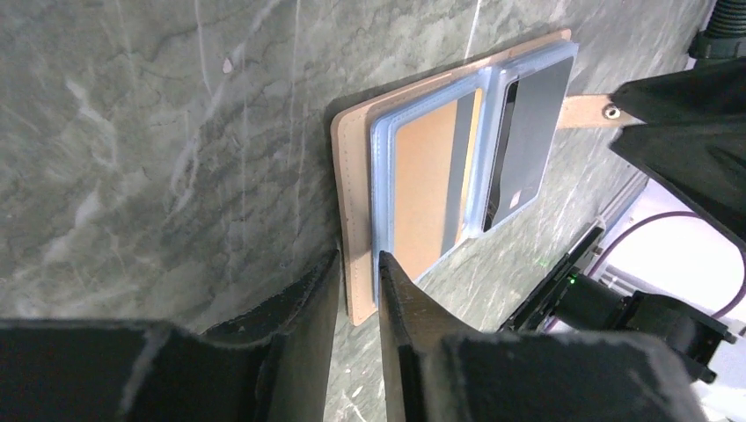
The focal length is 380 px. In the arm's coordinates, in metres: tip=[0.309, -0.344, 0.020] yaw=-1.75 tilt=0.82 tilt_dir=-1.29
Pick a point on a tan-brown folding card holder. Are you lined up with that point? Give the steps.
Tan-brown folding card holder: pixel (352, 194)
Spot straight below the gripper: (353, 255)
Error right in the picture ≈ -0.001 m
Error up in the picture ≈ 0.029 m
Picture right, in the arm's axes = (cos(yaw), sin(yaw)) = (cos(-1.75), sin(-1.75)) = (-0.178, -0.984)
Picture up, in the arm's axes = (-sin(yaw), cos(yaw)) = (0.984, -0.178)
Move = error right × picture right + error up × picture up = -0.001 × (-0.178, -0.984) + 0.029 × (0.984, -0.178) = (0.029, -0.004) m
Target = tip + move = (0.309, -0.344) + (0.029, -0.004) = (0.338, -0.348) m
Length of the move = √(0.029² + (-0.004)²) = 0.029 m
Lined up (within 0.02 m)? 0.029 ≥ 0.02, so no
